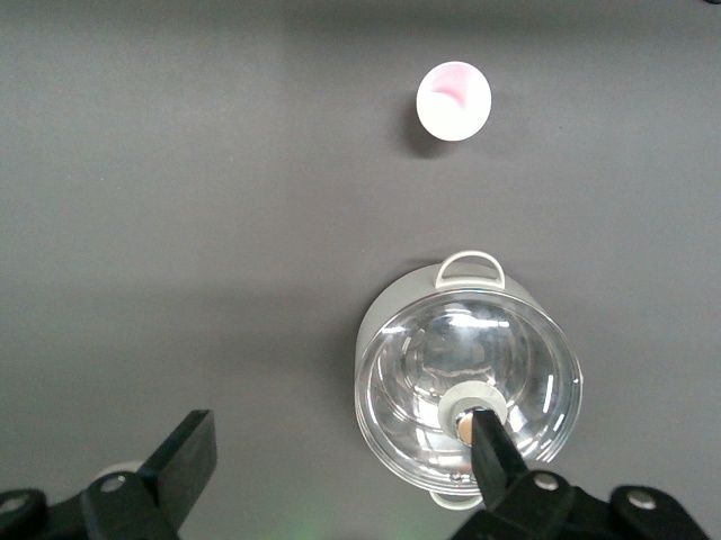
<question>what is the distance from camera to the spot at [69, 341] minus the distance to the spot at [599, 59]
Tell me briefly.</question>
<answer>It's 3.9 inches deeper.</answer>
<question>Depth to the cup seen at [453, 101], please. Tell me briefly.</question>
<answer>Roughly 19.9 inches from the viewpoint.</answer>
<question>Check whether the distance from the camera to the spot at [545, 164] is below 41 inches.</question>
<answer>Yep</answer>
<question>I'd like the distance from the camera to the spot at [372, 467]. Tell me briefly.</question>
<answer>Looks like 25.1 inches.</answer>
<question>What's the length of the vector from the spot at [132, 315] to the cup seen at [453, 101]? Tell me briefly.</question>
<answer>About 19.7 inches.</answer>
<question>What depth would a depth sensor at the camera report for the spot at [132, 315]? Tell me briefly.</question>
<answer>The depth is 23.4 inches.</answer>
